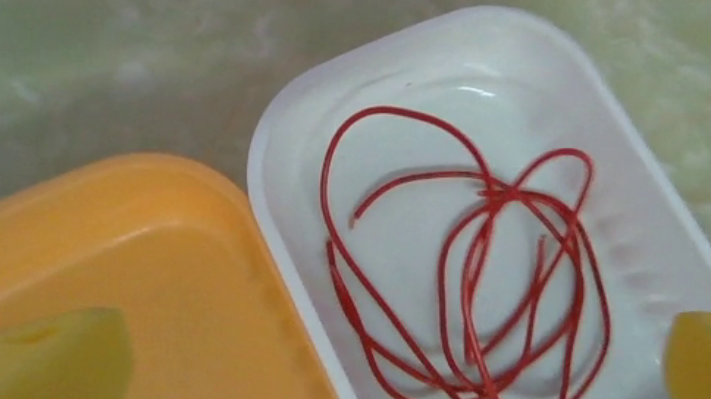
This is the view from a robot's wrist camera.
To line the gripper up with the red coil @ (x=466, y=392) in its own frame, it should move 33 mm right and 166 mm down.
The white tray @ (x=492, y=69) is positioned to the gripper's right.
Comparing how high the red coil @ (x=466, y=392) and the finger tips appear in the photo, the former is lower.
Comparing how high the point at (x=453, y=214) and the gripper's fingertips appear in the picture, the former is higher.
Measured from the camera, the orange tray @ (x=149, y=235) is 264 mm away.
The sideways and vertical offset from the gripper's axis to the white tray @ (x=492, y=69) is 48 mm right and 47 mm down.
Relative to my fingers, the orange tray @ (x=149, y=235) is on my left.
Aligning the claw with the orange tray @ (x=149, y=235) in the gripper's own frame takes 114 mm left and 101 mm down.
